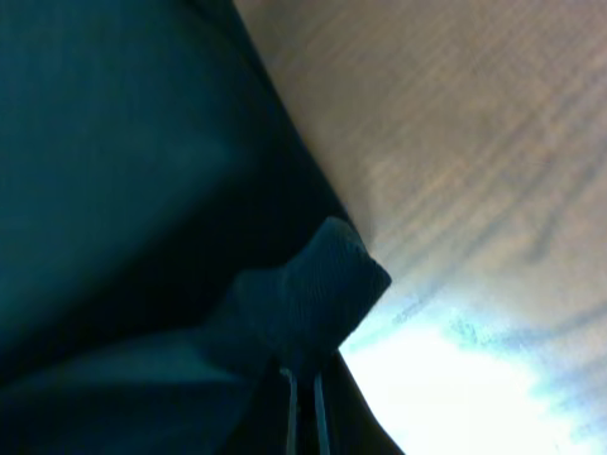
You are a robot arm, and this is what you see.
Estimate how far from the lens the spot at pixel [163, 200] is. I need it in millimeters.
about 207 millimeters
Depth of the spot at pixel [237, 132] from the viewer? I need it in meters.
about 0.199 meters
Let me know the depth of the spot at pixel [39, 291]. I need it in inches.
about 8.7 inches
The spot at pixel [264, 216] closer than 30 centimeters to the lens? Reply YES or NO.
YES
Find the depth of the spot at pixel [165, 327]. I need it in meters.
about 0.214 meters
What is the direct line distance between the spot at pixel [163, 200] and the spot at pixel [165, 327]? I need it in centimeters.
about 6.7 centimeters
